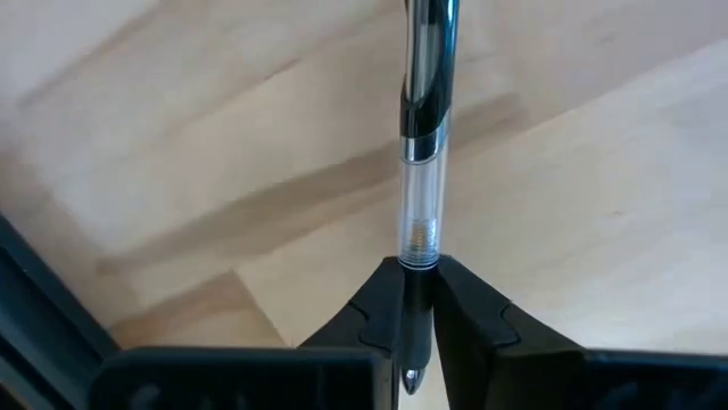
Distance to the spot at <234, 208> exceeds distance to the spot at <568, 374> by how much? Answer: Roughly 8.4 cm
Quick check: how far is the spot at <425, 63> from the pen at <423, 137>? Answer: Roughly 1.5 cm
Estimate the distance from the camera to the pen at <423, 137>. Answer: Roughly 8.2 cm
